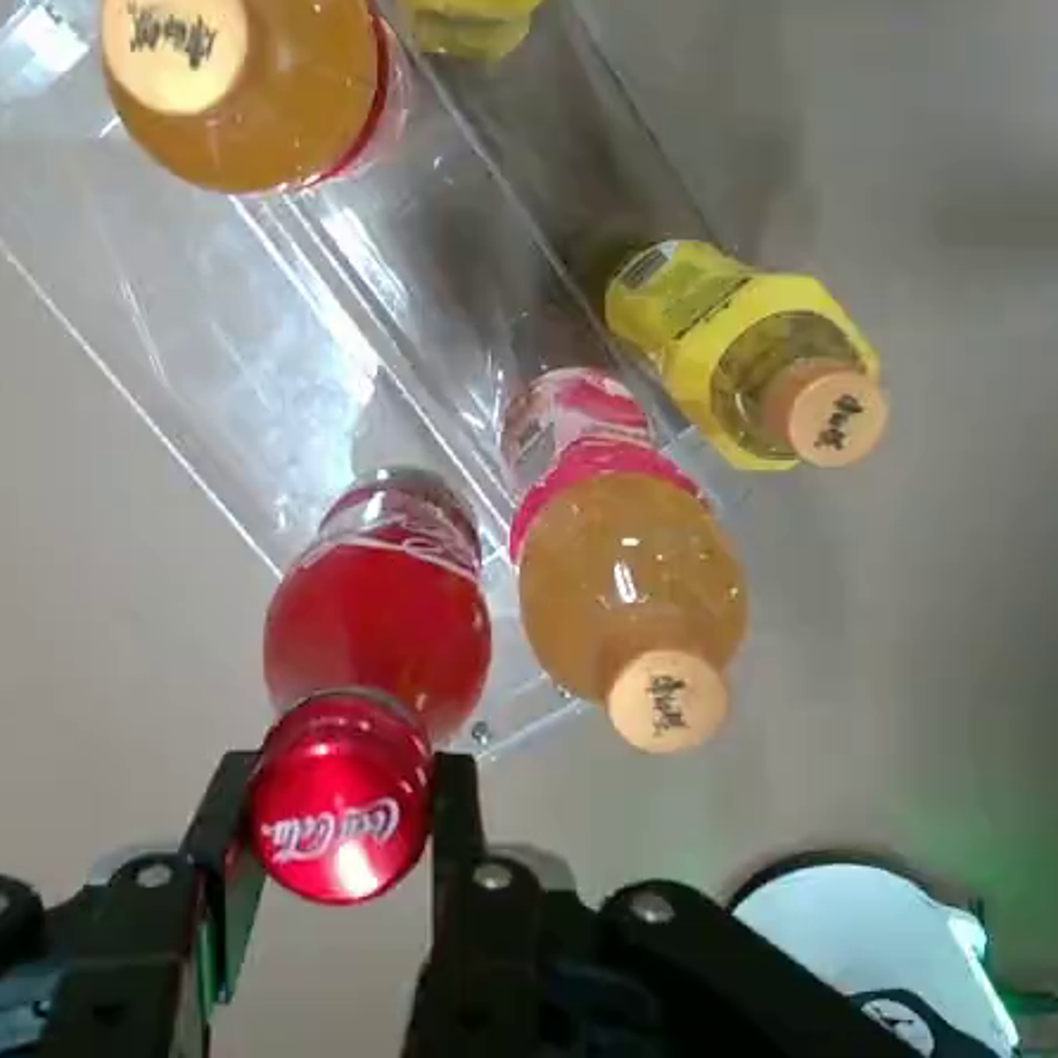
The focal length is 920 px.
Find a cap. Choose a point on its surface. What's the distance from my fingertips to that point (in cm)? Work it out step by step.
Where the fingertips would meet: at (351, 800), depth ~ 15.6 cm
Cap: at (340, 791), depth ~ 13.3 cm
Forward = object depth - fingertip depth = 13.3 - 15.6 = -2.3 cm
Right of the fingertips ~ 0.0 cm
Down from the fingertips ~ -0.9 cm
Total distance = sqrt(forward**2 + right**2 + down**2) = sqrt((-2.3)**2 + 0.0**2 + (-0.9)**2) = 2.5 cm
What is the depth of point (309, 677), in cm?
17.2
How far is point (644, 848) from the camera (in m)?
0.60
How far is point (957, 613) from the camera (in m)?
0.52
